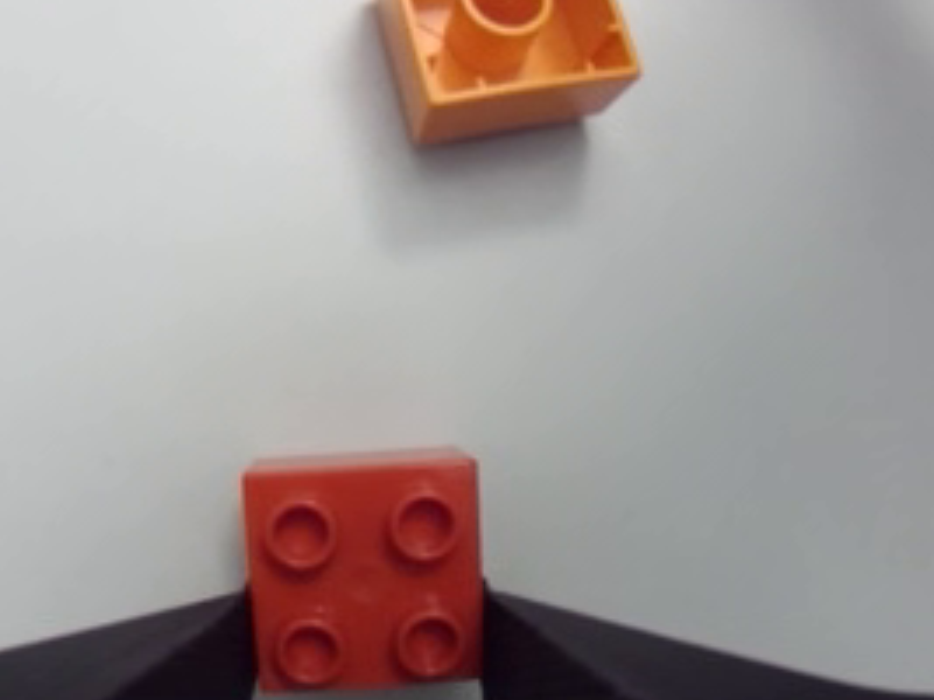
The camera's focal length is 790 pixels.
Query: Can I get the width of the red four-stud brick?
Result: 3.2 centimetres
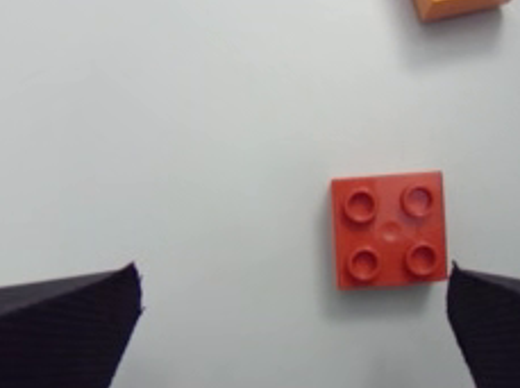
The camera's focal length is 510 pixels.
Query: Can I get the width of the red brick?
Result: 3.2 centimetres
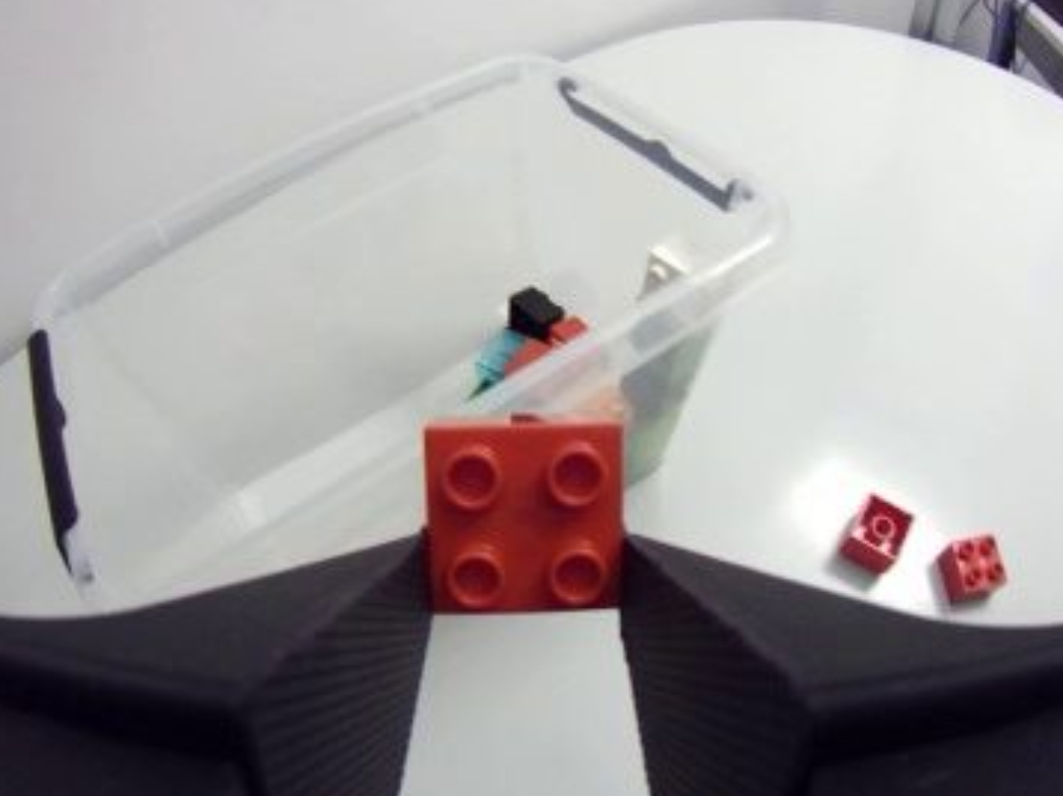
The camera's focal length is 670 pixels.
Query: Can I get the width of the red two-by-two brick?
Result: 3.1 centimetres
